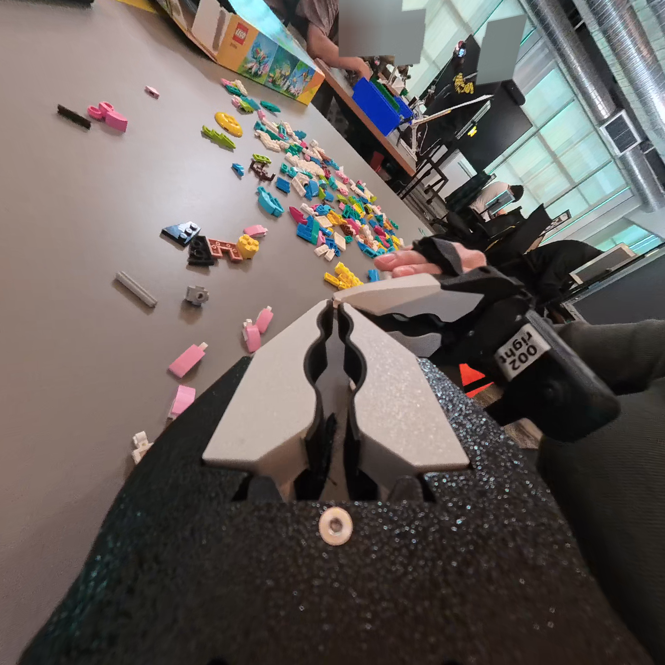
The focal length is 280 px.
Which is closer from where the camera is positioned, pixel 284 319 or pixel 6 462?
pixel 6 462

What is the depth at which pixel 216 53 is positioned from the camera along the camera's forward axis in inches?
15.01

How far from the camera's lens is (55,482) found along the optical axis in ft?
0.319

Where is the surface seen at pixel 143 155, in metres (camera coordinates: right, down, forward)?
(-0.140, -0.131, 0.207)

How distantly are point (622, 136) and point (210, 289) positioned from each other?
7617mm

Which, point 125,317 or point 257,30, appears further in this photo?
point 257,30

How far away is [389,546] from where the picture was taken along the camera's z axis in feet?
0.155

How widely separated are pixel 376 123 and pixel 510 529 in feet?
6.214

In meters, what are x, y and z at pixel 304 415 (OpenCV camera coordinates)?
(-0.007, 0.022, 0.075)

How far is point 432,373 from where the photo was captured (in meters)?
0.089

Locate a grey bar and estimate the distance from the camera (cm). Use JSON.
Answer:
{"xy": [136, 289], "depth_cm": 14.7}

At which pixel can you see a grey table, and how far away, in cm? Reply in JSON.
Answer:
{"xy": [72, 215], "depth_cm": 15.0}

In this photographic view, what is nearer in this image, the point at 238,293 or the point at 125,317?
the point at 125,317

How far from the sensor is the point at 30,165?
0.150 metres

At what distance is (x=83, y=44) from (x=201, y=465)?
35.9 cm

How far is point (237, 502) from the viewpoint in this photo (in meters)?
0.058

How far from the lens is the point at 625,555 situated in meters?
0.182

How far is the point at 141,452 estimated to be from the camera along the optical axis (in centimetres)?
11.3

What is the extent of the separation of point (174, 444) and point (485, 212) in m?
4.814
